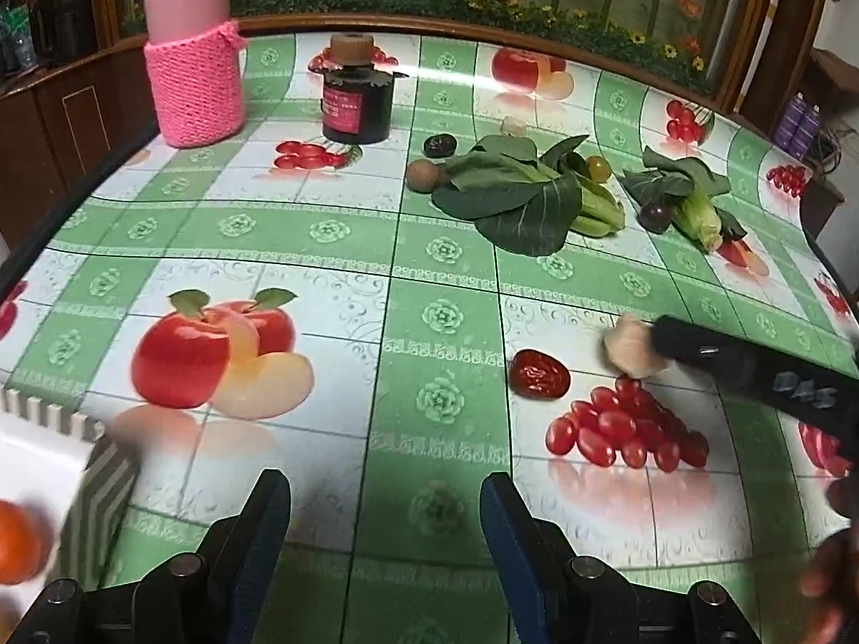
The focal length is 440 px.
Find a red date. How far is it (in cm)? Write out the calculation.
Position in the image: (540, 373)
Edges: (532, 399), (545, 353)
Span in pixels = sqrt((545 - 532)**2 + (399 - 353)**2) = 48 px
Real span ~ 2.1 cm
Distance = focal length * real span / span in pixels = 440 * 2.1 / 48 = 19.2 cm
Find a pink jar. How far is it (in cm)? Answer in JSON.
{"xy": [192, 64], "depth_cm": 24.9}
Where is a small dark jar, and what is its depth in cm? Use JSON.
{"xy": [357, 89], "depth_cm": 28.2}
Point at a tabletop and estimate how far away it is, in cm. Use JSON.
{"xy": [447, 253], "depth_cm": 24.4}
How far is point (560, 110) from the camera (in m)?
0.381
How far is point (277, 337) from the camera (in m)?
0.201
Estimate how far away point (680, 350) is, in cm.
16.0
